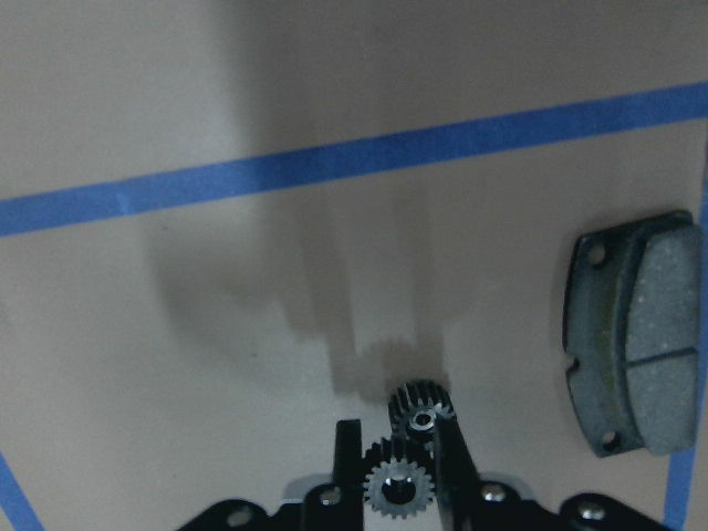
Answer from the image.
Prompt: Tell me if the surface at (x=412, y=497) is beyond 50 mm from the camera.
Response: Yes

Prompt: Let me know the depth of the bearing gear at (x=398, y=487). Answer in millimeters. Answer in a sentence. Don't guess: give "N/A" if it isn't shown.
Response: As far as I can tell, the bearing gear at (x=398, y=487) is 123 mm from the camera.

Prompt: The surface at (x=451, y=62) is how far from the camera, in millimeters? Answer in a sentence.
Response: The depth of the surface at (x=451, y=62) is 134 mm.

